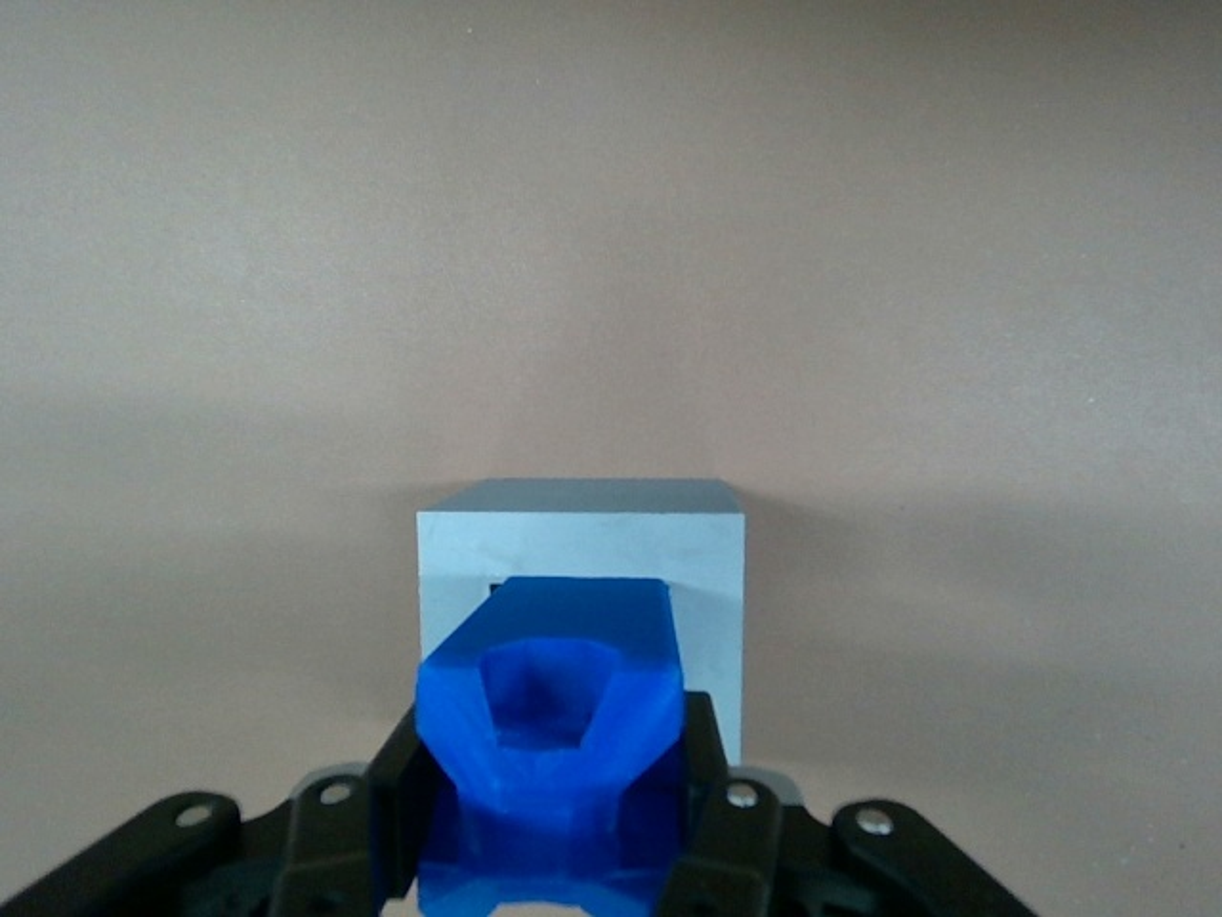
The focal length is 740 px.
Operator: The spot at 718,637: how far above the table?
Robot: 76 mm
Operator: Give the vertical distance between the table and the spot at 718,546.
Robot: 76 mm
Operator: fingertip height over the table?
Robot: 128 mm
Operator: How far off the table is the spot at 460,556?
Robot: 78 mm
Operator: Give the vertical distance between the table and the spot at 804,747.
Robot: 0 mm
